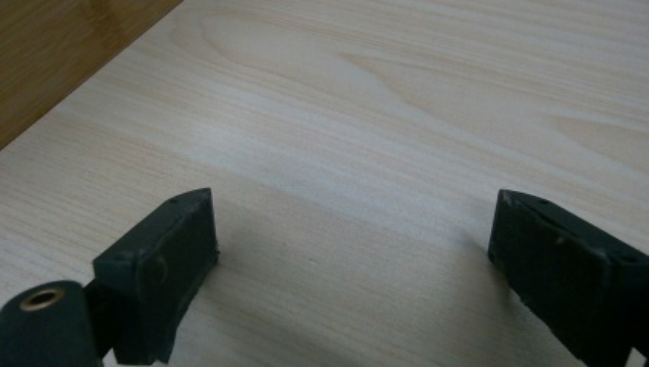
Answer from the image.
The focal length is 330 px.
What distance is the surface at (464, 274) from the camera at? Roughly 9.9 centimetres.
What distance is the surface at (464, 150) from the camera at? Roughly 12.1 centimetres.
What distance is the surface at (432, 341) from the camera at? Roughly 9.0 centimetres.
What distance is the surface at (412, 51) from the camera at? Roughly 14.7 centimetres.
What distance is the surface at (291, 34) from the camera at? Roughly 15.4 centimetres.
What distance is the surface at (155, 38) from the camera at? Roughly 15.5 centimetres.
